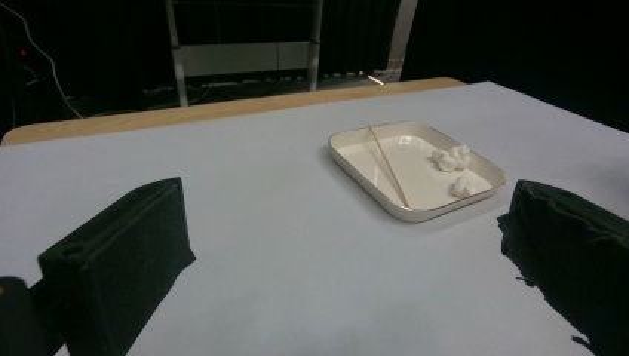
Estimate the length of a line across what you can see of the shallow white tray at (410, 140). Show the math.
Physical span ≈ 15.7 cm
Edge pixels: (344, 132), (470, 204)
Span in the image = √((470 − 344)² + (204 − 132)²) = 145 px
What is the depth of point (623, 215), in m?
0.319
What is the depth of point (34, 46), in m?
1.340
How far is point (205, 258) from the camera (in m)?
0.234
